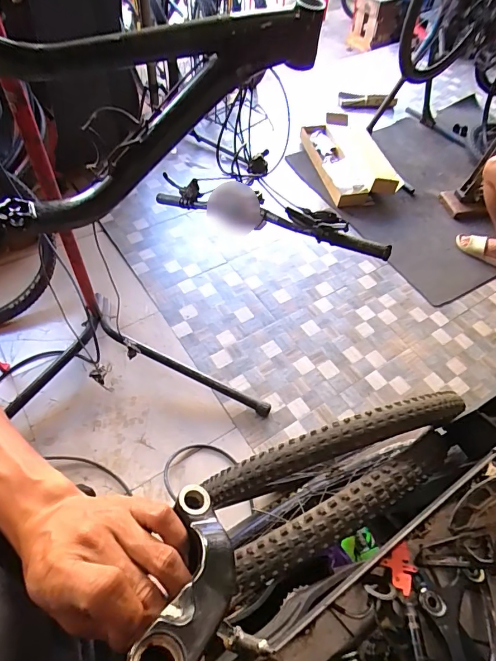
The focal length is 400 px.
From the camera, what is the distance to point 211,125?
2.291m

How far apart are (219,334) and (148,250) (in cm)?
56.2

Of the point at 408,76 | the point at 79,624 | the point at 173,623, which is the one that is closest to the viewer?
the point at 173,623

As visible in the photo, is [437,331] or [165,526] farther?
[437,331]

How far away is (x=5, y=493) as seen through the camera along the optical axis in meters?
0.305

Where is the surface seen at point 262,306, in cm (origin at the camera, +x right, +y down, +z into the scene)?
(6.1, -10.4, 171.0)

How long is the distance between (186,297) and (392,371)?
2.938 ft

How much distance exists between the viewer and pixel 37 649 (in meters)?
0.280

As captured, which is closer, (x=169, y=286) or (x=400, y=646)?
(x=400, y=646)

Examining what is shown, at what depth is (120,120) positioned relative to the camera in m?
0.772

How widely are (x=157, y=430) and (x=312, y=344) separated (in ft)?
2.245

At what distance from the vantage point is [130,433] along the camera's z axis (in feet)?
4.576

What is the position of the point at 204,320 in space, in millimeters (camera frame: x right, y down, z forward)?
(-180, -41, 1657)

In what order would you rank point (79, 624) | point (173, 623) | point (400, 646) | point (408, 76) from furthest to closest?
point (408, 76) > point (400, 646) > point (79, 624) > point (173, 623)

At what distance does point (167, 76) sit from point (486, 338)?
2.084 m

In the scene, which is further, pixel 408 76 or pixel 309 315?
pixel 408 76

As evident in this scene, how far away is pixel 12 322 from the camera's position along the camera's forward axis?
5.152ft

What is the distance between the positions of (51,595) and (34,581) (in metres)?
0.017

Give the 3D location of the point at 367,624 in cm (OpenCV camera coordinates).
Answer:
(12.5, 30.9, 41.8)

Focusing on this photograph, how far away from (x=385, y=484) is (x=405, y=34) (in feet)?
5.773

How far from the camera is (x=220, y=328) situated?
1.643 m

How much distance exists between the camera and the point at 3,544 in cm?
29.8

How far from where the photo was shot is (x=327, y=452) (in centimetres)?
71.3
